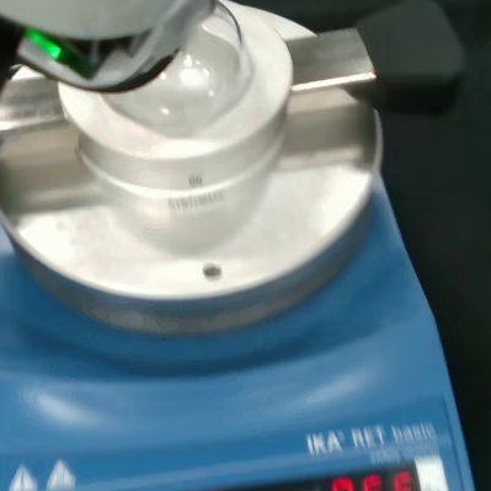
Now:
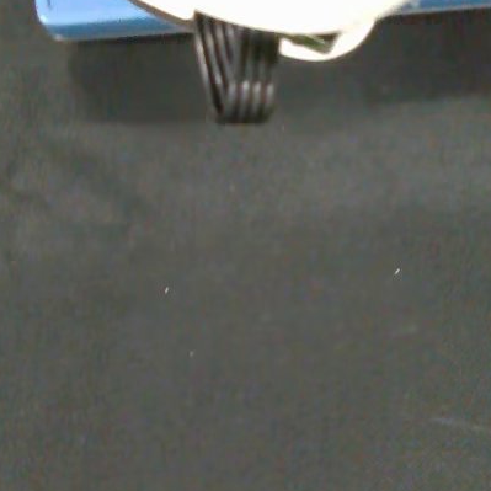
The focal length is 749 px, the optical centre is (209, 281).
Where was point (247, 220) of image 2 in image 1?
out of view
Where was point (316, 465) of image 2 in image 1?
out of view
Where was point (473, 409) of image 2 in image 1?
out of view
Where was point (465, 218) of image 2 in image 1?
out of view
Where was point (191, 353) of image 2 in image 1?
out of view
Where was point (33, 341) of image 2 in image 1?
out of view
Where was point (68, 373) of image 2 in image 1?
out of view
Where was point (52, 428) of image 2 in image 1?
out of view
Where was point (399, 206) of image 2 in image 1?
out of view
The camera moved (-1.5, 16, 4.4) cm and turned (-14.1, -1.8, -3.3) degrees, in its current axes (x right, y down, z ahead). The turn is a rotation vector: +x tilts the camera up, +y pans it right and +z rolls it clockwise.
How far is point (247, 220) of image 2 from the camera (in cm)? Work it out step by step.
In image 1: out of view, so can't triangulate
Depth ≈ 21.9 cm
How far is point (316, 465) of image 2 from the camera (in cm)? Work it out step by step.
In image 1: out of view, so can't triangulate
Depth ≈ 19.7 cm
